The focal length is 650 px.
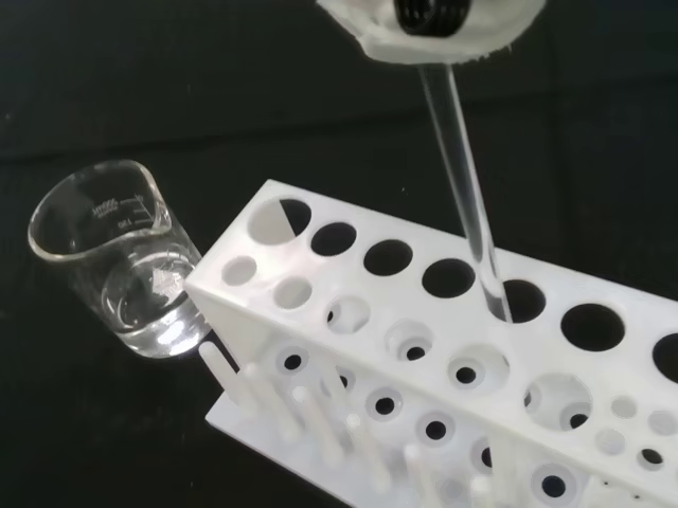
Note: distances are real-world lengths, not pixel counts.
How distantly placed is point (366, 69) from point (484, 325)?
12.80 inches

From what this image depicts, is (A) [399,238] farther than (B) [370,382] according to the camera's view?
No

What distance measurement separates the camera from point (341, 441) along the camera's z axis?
0.31 m

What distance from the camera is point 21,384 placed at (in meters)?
0.39

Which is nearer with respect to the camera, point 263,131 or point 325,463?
point 325,463

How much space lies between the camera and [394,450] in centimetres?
31.1

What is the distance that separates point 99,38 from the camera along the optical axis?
25.53 inches

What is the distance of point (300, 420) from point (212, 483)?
5.4cm

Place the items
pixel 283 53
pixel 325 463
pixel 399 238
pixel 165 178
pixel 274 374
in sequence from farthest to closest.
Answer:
pixel 283 53, pixel 165 178, pixel 274 374, pixel 325 463, pixel 399 238

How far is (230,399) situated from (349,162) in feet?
0.62

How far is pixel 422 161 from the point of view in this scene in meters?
0.44

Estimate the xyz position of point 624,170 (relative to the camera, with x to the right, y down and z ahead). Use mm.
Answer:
(170, -51, 393)

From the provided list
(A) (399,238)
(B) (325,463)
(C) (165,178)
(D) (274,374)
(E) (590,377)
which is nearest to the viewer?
(E) (590,377)

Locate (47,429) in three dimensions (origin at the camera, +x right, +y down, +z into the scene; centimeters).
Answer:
(-16.7, 9.9, 37.0)

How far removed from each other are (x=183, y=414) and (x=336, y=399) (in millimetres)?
103

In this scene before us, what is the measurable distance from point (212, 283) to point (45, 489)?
160 mm

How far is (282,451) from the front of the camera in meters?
0.32

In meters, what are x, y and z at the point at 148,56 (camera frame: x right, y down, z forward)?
(-0.179, -0.185, 0.604)

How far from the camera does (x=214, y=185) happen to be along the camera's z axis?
1.539 feet

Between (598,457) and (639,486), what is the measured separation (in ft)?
0.05

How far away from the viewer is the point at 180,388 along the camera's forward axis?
1.202 ft

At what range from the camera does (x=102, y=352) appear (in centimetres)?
39.6

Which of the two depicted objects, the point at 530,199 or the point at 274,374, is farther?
the point at 530,199
